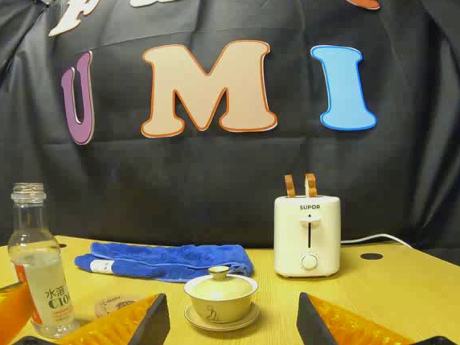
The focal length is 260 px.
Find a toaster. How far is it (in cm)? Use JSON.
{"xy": [309, 237], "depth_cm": 44.3}
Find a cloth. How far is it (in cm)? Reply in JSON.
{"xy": [166, 264], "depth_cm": 48.8}
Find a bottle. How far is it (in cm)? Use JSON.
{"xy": [33, 249], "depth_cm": 19.3}
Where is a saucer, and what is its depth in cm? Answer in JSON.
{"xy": [194, 318], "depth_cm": 27.8}
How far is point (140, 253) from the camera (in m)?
0.546
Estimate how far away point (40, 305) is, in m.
0.184
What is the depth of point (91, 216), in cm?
75.4
